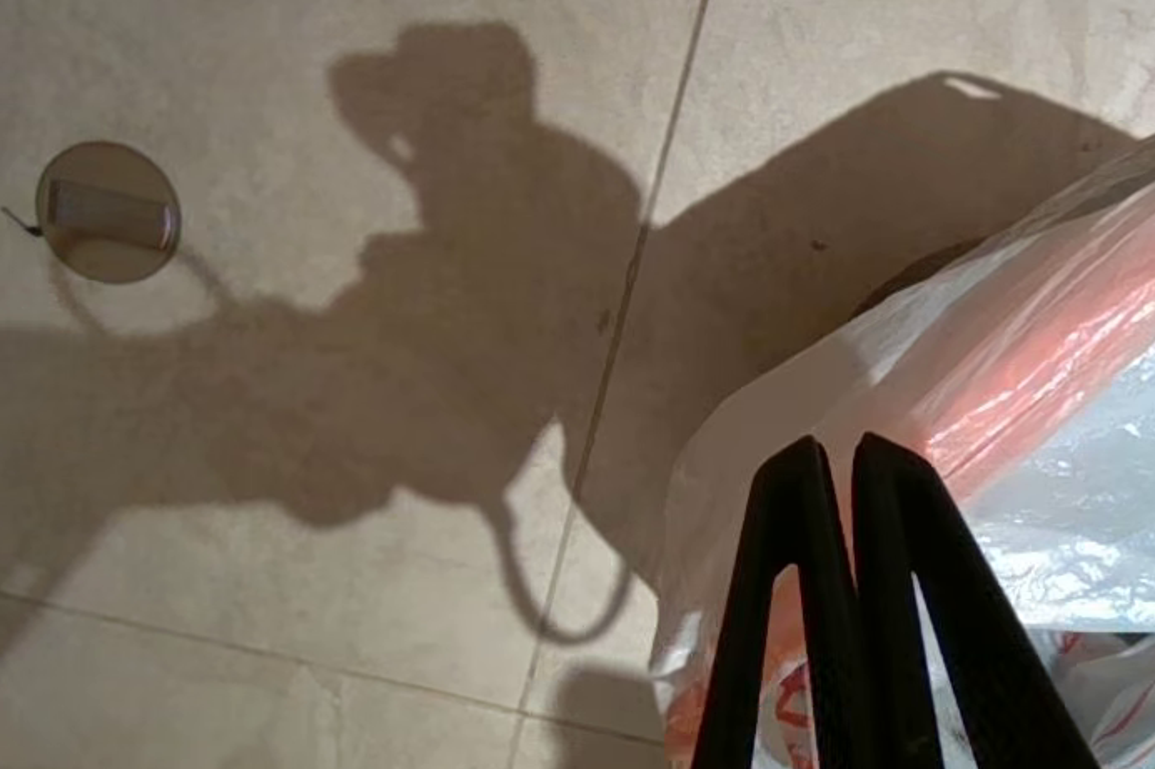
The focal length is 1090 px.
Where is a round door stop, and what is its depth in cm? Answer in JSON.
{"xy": [105, 214], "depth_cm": 47.4}
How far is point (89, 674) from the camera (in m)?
0.52
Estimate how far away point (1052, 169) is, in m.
0.50
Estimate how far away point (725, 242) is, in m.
0.49
